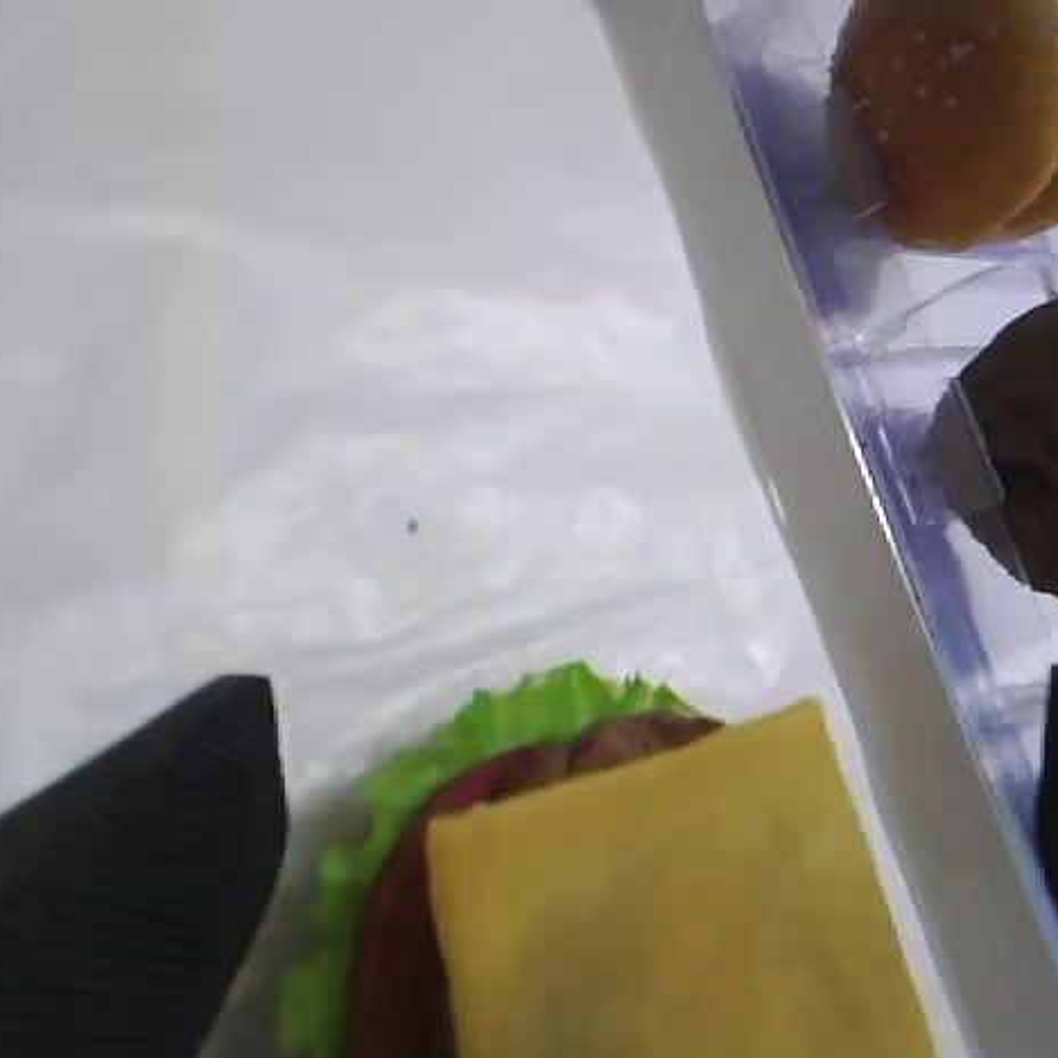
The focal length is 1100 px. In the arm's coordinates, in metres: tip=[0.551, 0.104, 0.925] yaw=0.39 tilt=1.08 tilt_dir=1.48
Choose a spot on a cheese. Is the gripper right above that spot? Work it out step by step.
Cheese: at (677, 928)
Where the gripper would land: (430, 829)
Offset right in the picture: about 0.044 m
Offset up in the picture: about -0.008 m
Picture right, in the arm's axes = (cos(yaw), sin(yaw)) = (cos(0.39), sin(0.39)) = (0.925, 0.380)
Picture up, in the arm's axes = (-sin(yaw), cos(yaw)) = (-0.380, 0.925)
Move = offset right * picture right + offset up * picture up = 0.044 * (0.925, 0.380) + (-0.008) * (-0.380, 0.925) = (0.044, 0.009) m
New position = tip + move = (0.551, 0.104) + (0.044, 0.009) = (0.595, 0.113) m
Length of the move = sqrt(0.044^2 + 0.009^2) = 0.045 m
Lined up (within 0.02 m)? 0.045 >= 0.02, so no
